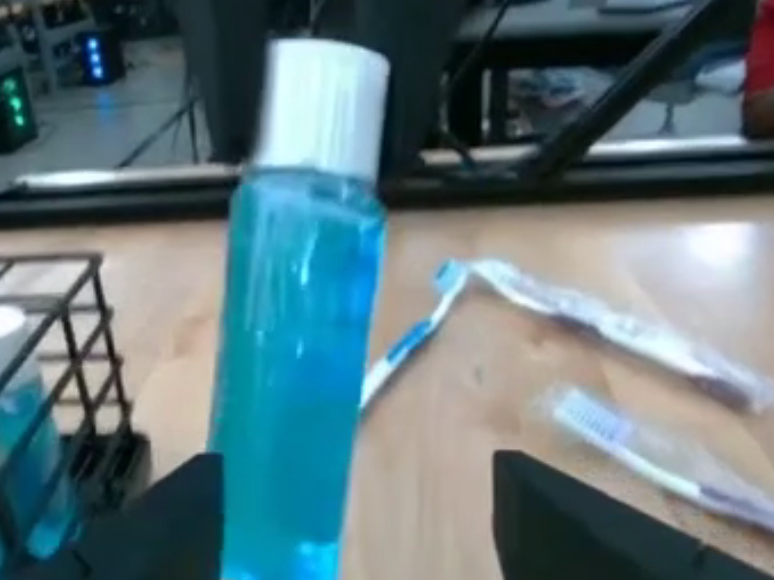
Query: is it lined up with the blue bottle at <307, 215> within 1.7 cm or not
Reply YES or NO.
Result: NO
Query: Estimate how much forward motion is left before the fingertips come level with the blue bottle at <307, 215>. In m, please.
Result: about 0.019 m
